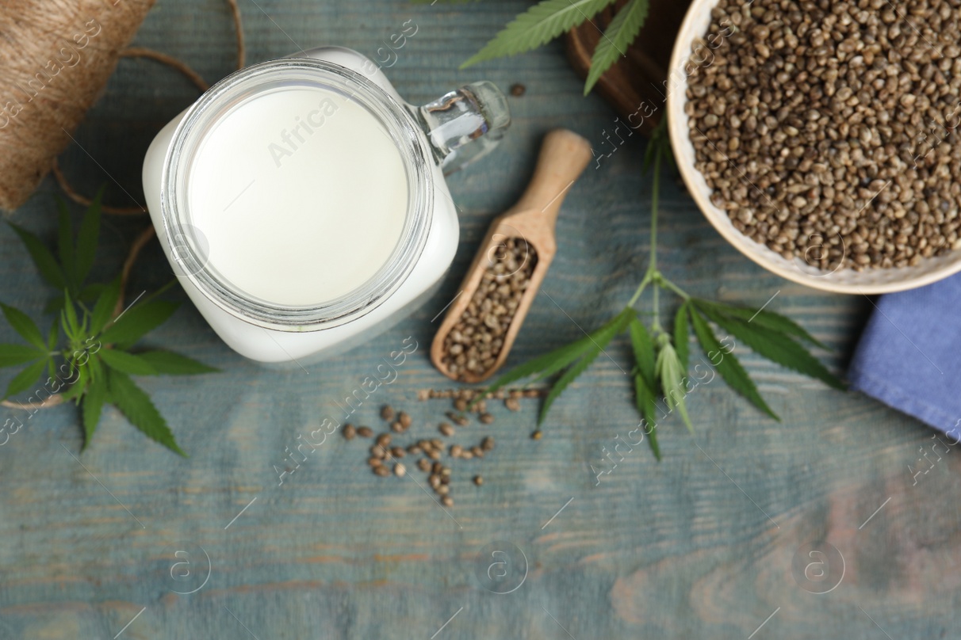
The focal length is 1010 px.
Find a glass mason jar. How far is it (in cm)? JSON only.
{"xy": [314, 202], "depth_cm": 27.7}
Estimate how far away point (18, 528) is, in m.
0.36
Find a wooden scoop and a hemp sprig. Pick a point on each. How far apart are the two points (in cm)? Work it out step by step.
Wooden scoop: pixel (519, 226), depth ≈ 34.4 cm
Hemp sprig: pixel (675, 345), depth ≈ 35.2 cm
Difference across the image ≈ 6.9 cm
Depth difference = 35.2 − 34.4 = 0.8 cm
Straight-line distance = √(difference across the image² + depth difference²) = √(6.9² + 0.8²) = 6.9 cm
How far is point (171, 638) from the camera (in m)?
0.37
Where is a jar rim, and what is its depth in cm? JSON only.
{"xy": [197, 242], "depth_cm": 27.7}
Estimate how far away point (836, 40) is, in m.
0.31
